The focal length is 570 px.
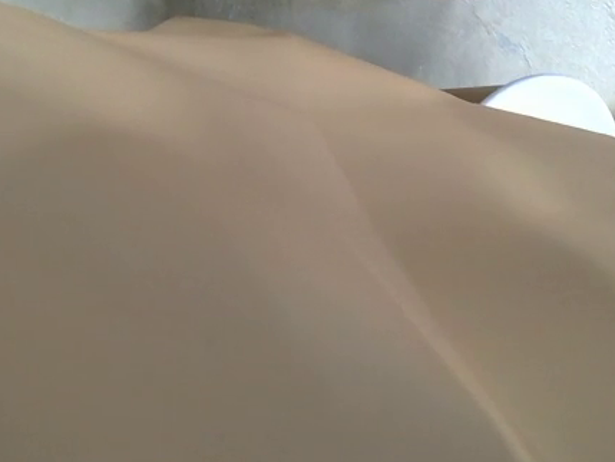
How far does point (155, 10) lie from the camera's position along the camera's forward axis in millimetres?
230

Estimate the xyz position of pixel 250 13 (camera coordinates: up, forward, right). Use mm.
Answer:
(95, 244, -25)

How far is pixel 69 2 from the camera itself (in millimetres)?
217

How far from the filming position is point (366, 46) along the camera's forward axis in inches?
10.55

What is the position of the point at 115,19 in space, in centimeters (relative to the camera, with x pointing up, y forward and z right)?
(8.6, 22.5, -7.8)

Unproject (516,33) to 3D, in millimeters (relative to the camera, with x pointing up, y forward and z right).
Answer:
(105, 297, 112)

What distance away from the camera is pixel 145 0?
22.7 cm

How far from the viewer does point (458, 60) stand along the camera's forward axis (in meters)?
0.288

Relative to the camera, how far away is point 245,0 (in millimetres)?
242

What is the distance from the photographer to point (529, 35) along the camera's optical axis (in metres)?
0.300

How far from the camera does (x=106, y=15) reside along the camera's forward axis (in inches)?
8.81

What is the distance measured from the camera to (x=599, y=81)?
0.327m
